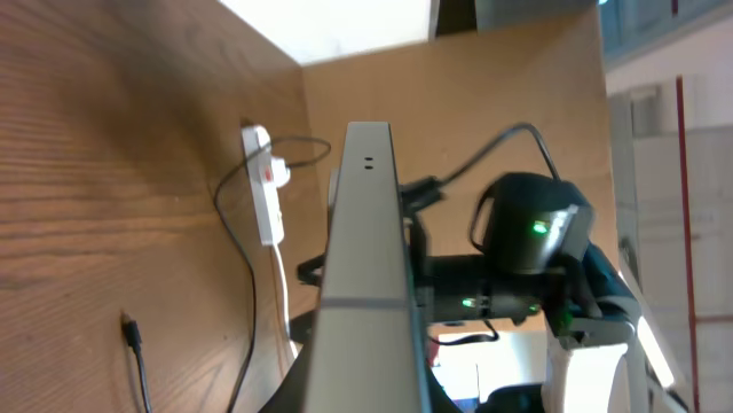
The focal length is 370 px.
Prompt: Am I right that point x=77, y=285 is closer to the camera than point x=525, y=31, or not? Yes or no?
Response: yes

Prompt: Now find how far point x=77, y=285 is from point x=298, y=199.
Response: 608mm or so.

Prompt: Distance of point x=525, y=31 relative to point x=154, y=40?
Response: My estimate is 871mm.

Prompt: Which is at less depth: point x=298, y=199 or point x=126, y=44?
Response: Looks like point x=126, y=44.

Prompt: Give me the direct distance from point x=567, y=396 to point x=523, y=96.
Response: I get 806mm.

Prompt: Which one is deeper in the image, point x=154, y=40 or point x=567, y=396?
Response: Point x=154, y=40, I'd say.

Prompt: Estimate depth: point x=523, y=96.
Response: 969mm.

